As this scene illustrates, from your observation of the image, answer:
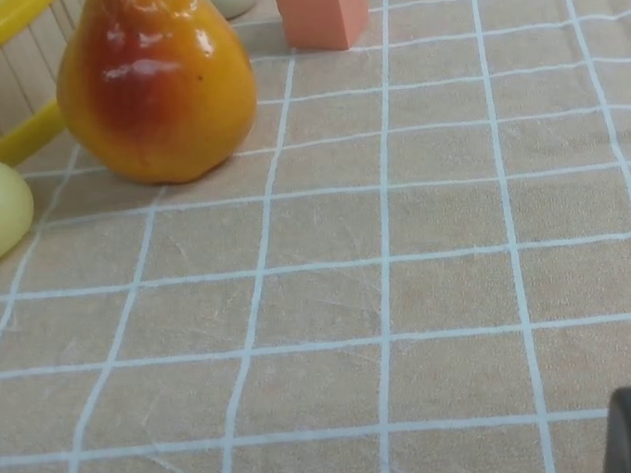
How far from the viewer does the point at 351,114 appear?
38.9 cm

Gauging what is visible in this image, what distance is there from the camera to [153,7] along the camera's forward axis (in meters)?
0.327

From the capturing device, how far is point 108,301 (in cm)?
32.7

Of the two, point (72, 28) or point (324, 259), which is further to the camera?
point (72, 28)

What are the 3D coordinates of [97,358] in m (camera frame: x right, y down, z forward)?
(-0.076, 0.043, 0.306)

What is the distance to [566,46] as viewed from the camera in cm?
39.6

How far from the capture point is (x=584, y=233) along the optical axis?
30.1cm

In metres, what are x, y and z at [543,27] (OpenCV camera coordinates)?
(0.113, -0.105, 0.413)

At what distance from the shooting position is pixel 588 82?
371 mm

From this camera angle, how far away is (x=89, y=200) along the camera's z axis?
1.237 ft

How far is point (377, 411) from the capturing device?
0.264 m

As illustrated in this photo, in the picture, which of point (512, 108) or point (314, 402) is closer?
point (314, 402)

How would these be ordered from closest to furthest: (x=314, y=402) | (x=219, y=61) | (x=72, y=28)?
1. (x=314, y=402)
2. (x=219, y=61)
3. (x=72, y=28)

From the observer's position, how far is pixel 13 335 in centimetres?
32.5

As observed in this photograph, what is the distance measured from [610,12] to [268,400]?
0.881 ft

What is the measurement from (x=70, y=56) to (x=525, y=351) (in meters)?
0.207

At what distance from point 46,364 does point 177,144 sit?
0.098 meters

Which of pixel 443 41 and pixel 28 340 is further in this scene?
pixel 443 41

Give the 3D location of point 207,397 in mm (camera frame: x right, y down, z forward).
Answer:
(-35, 53, 282)

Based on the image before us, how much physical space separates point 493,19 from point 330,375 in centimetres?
23.3

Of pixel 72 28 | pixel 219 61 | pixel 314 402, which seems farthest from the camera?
pixel 72 28

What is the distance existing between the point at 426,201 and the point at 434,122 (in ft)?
0.176

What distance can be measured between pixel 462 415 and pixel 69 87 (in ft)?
0.653
